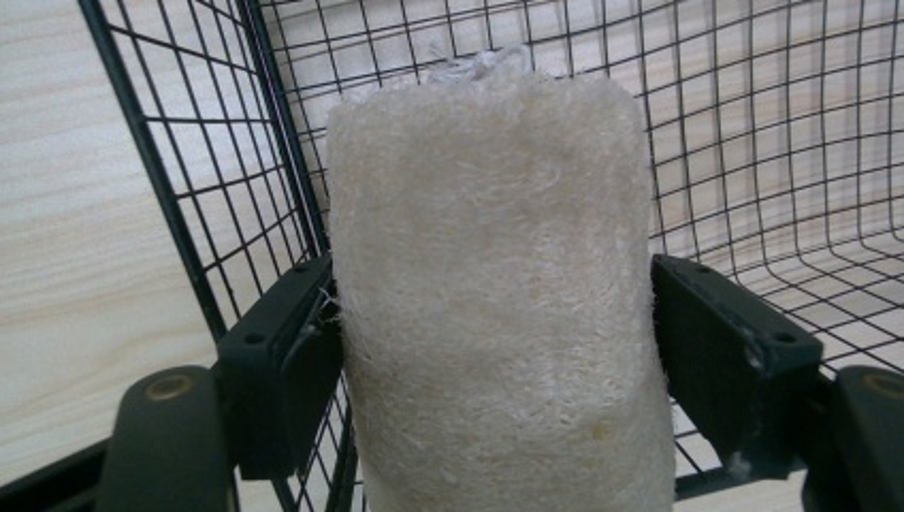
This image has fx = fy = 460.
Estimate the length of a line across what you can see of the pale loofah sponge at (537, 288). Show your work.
Real size ~ 5.3 cm
Endpoints: (342, 306), (648, 279)
Apparent size = sqrt((648 - 342)**2 + (306 - 279)**2) = 307 px
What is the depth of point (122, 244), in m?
0.155
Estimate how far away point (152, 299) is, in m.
0.161
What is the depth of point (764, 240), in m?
0.180
